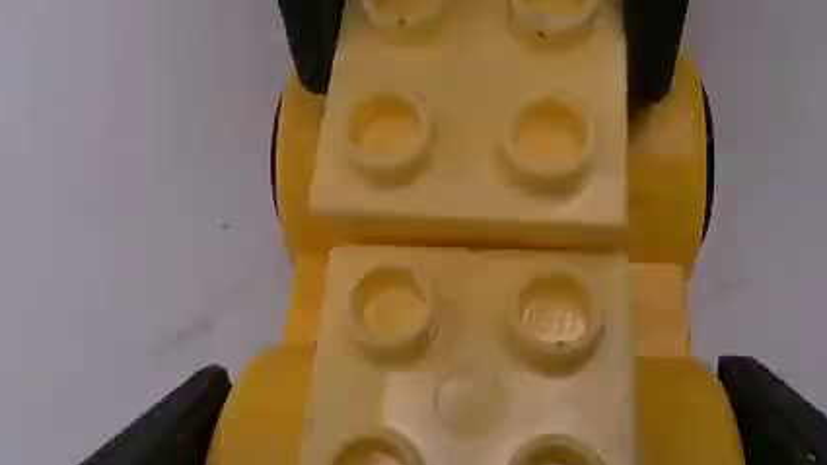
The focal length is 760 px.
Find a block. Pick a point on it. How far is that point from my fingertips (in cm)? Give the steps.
Where the fingertips would meet: pixel (477, 405), depth ≈ 9.5 cm
Block: pixel (467, 462), depth ≈ 7.1 cm
Forward = object depth - fingertip depth = 7.1 - 9.5 = -2.4 cm
Right of the fingertips ≈ -0.1 cm
Down from the fingertips ≈ -0.3 cm
Straight-line distance = √(forward² + right² + down²) = √((-2.4)² + (-0.1)² + (-0.3)²) = 2.4 cm
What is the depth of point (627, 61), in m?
0.089
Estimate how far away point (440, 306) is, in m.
0.078
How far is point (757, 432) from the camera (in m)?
0.074
